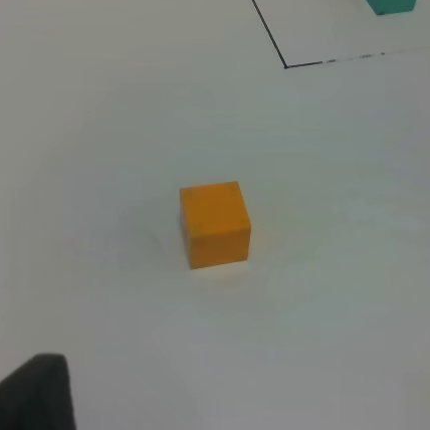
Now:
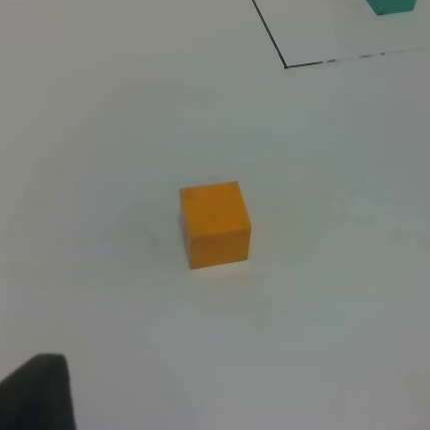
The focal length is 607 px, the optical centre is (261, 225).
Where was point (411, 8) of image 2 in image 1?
[411, 8]
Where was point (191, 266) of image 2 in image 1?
[191, 266]
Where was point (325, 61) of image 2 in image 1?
[325, 61]
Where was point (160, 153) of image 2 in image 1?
[159, 153]
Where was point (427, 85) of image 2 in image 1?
[427, 85]
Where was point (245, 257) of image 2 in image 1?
[245, 257]
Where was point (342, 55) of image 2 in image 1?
[342, 55]
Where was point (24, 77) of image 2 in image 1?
[24, 78]
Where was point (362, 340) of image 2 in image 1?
[362, 340]
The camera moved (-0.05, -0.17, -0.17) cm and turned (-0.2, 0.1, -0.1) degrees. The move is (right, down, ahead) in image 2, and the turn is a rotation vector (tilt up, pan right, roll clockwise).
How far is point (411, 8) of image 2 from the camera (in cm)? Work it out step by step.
Match in image 1: (411, 8)
Lens distortion: small
With the camera's turn undone = (411, 8) rotated by (0.2, -0.1, 0.1) degrees = (410, 6)
Shift in y = 6 − 8 = -2 px, too small to triangulate
Estimated depth ≈ 59.0 cm
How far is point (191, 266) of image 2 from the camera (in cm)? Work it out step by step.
Match in image 1: (191, 266)
Lens distortion: small
With the camera's turn undone = (191, 266) rotated by (0.2, -0.1, 0.1) degrees = (190, 264)
Shift in y = 264 − 266 = -2 px, too small to triangulate
Estimated depth ≈ 40.5 cm
